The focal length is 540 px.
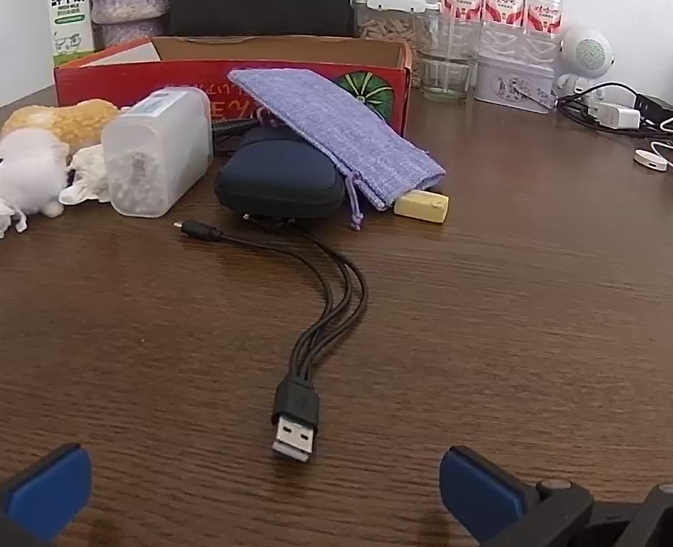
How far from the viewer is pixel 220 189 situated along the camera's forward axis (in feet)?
0.944

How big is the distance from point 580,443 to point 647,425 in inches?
1.52

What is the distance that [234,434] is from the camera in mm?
176

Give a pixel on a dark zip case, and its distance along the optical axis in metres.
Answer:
(280, 179), 0.289 metres

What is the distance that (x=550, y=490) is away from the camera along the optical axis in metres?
0.087

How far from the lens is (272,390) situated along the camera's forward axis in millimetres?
197

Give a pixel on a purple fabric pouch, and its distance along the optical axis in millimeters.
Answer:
(330, 129), 340 millimeters

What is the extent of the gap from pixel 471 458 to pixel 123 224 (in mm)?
256

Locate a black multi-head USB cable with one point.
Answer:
(332, 307)

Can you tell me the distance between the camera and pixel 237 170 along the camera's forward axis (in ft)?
0.964

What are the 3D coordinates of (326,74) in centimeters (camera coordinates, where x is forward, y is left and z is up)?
(42.3, 0.5, 16.4)

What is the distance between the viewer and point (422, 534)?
0.147 m

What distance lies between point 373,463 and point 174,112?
0.240m

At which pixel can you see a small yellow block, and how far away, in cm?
(422, 205), 32.8 cm

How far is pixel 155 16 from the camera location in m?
0.700

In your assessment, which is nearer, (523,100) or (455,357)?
(455,357)

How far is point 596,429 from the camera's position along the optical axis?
0.188 metres

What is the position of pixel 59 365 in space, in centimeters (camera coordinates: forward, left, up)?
(19.8, 11.3, -3.6)

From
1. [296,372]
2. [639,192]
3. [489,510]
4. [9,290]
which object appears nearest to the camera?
[489,510]

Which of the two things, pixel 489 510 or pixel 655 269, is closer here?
pixel 489 510

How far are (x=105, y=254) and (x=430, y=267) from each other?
0.574 ft
